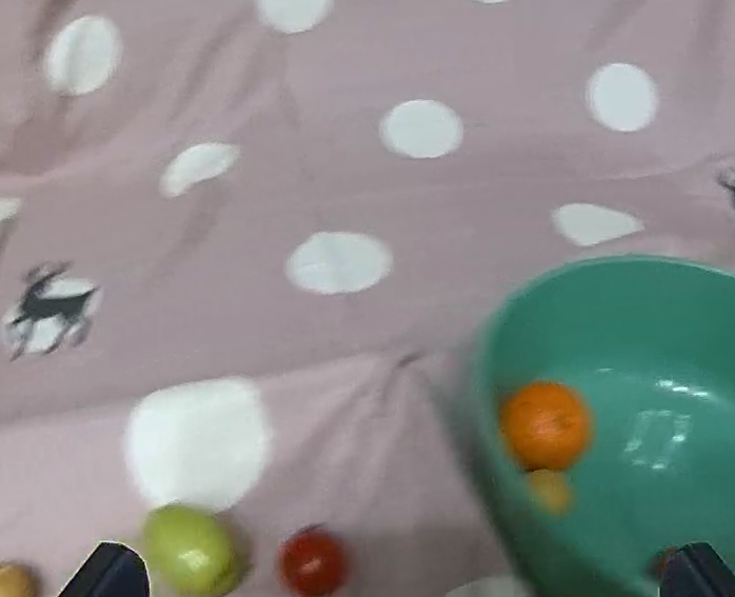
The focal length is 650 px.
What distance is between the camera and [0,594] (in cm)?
21.9

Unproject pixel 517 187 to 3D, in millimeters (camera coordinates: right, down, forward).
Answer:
(122, -92, 518)

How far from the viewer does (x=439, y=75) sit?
58.5cm

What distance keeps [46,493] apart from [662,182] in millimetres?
542

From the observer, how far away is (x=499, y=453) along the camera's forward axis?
0.692 ft

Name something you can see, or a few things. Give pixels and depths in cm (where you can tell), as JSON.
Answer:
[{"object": "pink spotted cloth", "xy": [309, 119], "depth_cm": 56.5}, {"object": "small yellow fruit", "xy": [548, 490]}, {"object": "red tomato", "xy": [314, 563], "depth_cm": 23.9}, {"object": "green fruit", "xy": [193, 551], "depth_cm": 23.4}, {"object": "orange", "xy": [545, 424], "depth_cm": 27.7}]

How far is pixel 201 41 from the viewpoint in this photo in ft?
1.806

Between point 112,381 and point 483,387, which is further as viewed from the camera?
point 112,381

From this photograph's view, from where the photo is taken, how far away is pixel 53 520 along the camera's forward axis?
264 millimetres

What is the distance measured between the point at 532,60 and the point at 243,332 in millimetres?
398

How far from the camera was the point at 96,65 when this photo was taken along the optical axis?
0.527 metres

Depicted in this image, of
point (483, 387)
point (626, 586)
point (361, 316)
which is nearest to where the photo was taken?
point (626, 586)

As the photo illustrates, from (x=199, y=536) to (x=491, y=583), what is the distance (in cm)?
11.4

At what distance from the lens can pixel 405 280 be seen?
42.2cm

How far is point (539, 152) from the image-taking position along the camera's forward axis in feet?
1.841

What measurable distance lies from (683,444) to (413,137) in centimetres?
36.1

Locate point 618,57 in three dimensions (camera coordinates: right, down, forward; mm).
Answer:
(241, -243, 575)

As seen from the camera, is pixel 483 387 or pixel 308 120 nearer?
pixel 483 387
